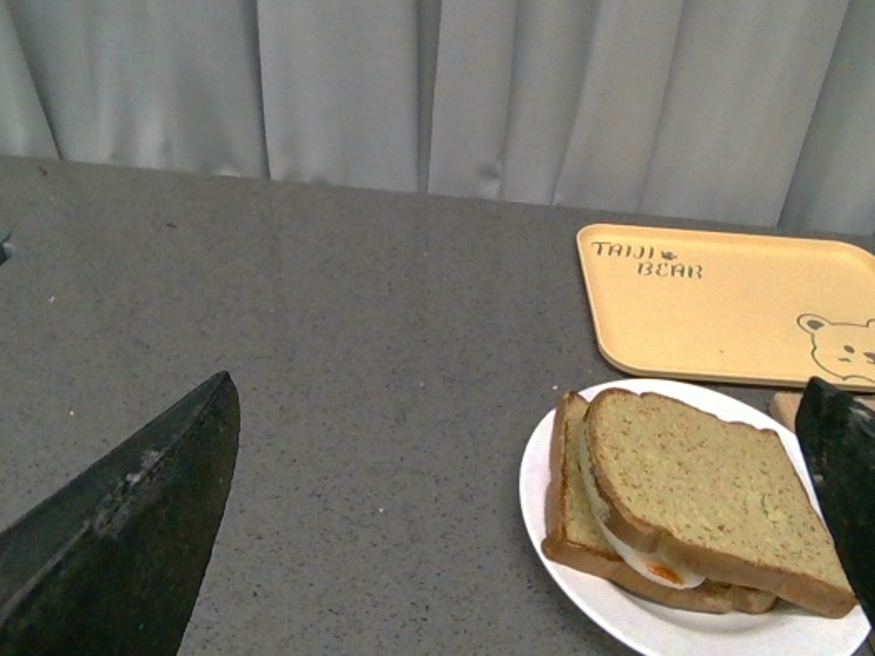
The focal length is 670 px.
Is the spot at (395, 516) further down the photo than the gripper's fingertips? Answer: Yes.
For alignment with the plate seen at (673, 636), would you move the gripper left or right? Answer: right
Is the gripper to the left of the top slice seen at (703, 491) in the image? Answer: Yes.
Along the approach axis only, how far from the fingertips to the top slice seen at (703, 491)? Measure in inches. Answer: 6.4
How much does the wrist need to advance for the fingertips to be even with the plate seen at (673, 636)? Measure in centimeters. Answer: 11.4
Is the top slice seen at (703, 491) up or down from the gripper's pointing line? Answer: down
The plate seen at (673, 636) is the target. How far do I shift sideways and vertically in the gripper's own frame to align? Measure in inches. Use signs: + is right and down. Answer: [3.9, 9.8]
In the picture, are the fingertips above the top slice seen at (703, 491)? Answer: Yes.
